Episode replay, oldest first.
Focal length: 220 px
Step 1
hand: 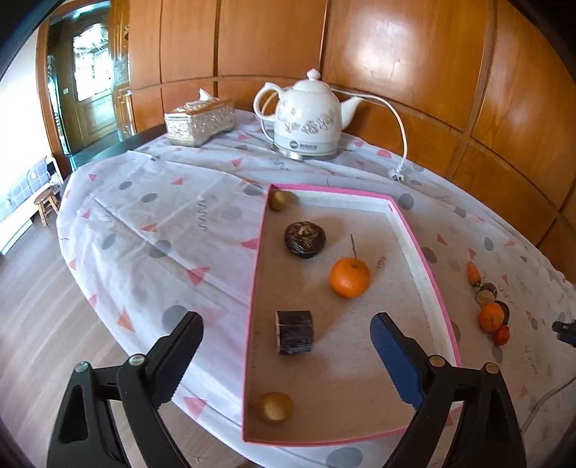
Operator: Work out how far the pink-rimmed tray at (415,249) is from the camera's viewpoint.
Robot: Its depth is about 23.8 centimetres.
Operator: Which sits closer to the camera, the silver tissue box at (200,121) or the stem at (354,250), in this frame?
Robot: The stem sits closer.
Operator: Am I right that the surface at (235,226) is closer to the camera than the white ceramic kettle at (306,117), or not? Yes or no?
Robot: Yes.
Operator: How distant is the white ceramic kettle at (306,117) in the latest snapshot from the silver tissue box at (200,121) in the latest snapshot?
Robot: Roughly 26.6 centimetres.
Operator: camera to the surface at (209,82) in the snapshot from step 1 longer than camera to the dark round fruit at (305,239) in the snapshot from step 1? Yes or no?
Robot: Yes.
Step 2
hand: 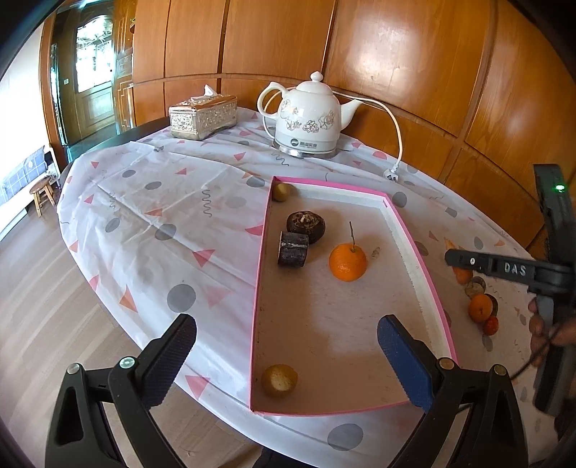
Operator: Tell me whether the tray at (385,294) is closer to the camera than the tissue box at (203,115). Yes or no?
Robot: Yes.
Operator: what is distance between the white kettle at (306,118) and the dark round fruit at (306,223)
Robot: roughly 27.6 centimetres
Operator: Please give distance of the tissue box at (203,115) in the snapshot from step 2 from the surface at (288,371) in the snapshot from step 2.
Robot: It comes to 56.5 centimetres.
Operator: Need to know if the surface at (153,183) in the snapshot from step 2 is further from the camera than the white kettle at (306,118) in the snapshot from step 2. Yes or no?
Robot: No.
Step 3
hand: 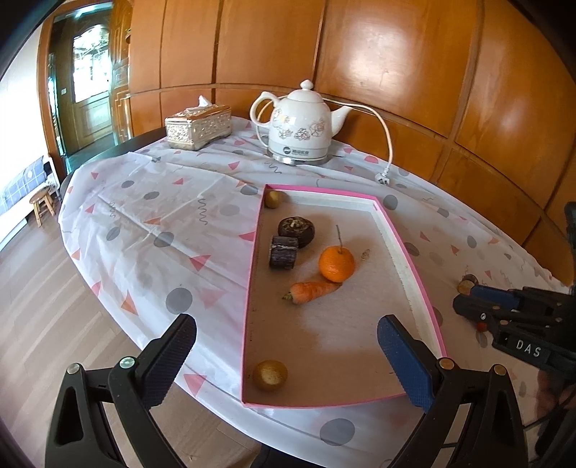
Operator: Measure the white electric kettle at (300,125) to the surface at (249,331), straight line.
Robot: Close to 40.8 centimetres.
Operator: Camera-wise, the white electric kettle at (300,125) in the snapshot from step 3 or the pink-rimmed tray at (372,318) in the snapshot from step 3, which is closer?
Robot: The closer one is the pink-rimmed tray.
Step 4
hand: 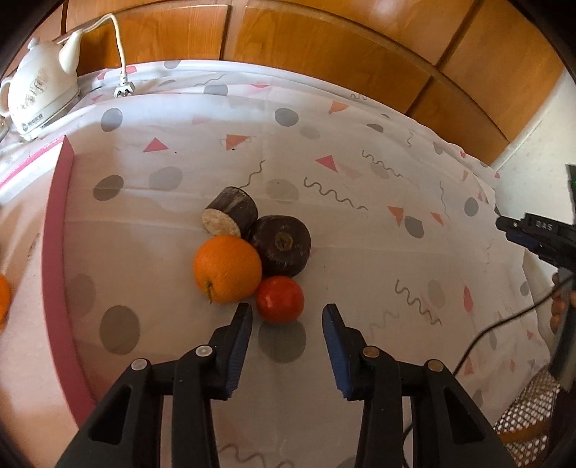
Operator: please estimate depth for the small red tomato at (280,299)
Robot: It's roughly 11.9 centimetres from the lens.
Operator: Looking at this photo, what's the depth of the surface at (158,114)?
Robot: Somewhere near 18.9 centimetres.
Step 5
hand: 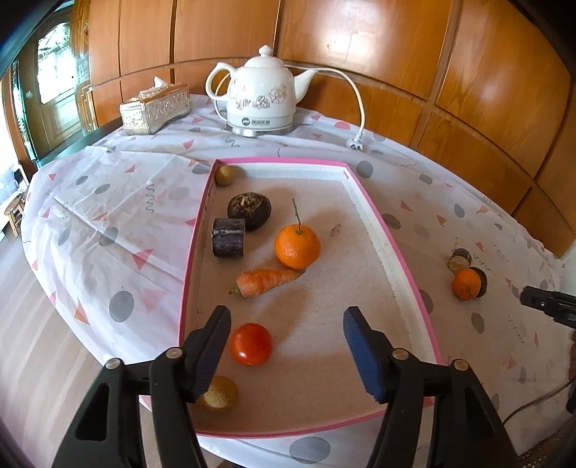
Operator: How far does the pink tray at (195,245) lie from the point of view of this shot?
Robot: The camera is 18.0 centimetres from the pink tray at (195,245).
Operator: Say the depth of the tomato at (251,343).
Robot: Close to 13.6 centimetres.
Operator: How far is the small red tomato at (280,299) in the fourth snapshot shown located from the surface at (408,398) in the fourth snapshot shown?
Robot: Around 13.7 centimetres, point to point.
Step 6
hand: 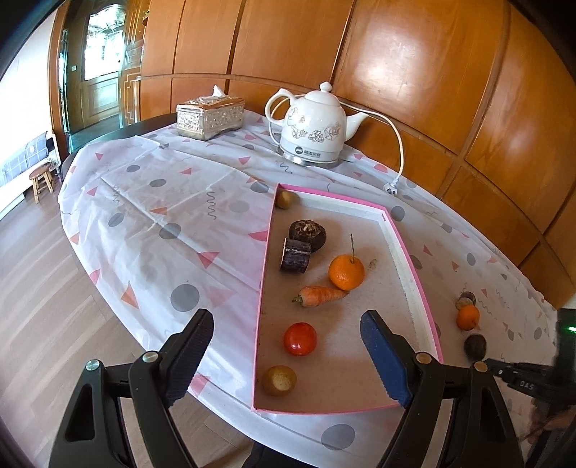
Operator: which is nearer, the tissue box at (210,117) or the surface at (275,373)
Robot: Looks like the surface at (275,373).
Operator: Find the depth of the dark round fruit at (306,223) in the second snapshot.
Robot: Estimated at 25.7 centimetres.
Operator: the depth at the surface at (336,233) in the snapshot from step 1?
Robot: Close to 28.3 centimetres.
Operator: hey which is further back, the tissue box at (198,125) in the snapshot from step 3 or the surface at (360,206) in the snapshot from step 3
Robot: The tissue box at (198,125) in the snapshot from step 3 is further away.
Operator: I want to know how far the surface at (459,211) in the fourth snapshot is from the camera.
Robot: That's 26.4 centimetres.
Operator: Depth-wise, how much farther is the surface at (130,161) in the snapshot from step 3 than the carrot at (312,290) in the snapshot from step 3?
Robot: By about 23.5 centimetres.
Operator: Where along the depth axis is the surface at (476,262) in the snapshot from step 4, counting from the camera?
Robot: I'd say 23.7 centimetres.
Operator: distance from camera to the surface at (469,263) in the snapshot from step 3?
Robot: 32.2 centimetres or so.
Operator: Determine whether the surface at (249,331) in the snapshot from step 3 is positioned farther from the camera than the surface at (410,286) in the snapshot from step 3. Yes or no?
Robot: No.
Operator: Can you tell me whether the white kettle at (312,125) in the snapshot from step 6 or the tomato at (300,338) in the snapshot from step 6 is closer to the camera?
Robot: The nearer one is the tomato.
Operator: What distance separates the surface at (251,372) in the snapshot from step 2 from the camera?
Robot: The surface at (251,372) in the snapshot from step 2 sits about 13.2 centimetres away.
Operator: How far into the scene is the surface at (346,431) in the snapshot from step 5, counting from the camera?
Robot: Close to 12.1 centimetres.
